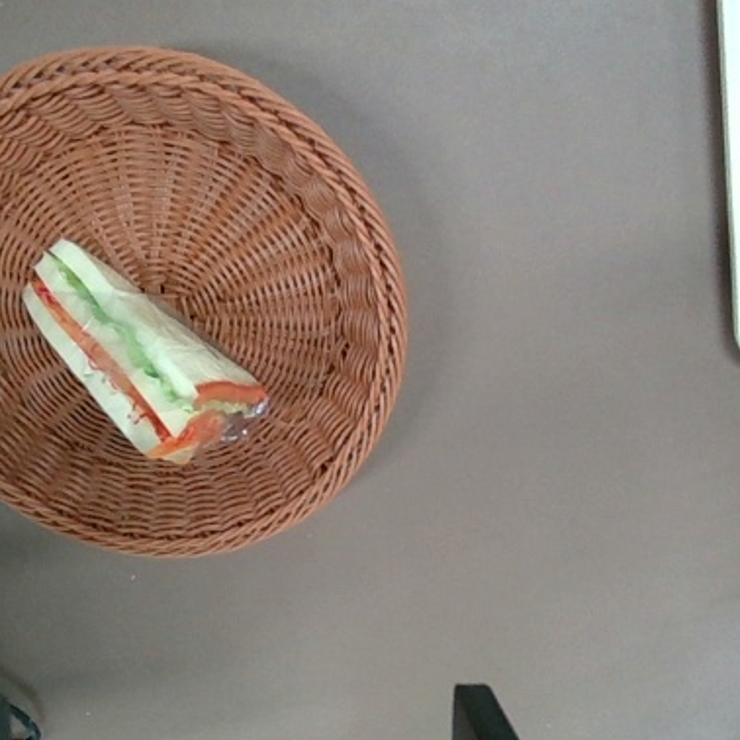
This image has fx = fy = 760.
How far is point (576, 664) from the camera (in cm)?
58.6
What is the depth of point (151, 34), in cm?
42.1
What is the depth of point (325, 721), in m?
0.602
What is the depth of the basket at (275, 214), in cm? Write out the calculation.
Physical size ≈ 29.2 cm
Opposite edges: (145, 47), (145, 555)
Size in the image = 555 - 47 = 508 px
Distance from the camera = focal length · physical size / size in the image = 760 · 29.2 / 508 = 43.7 cm
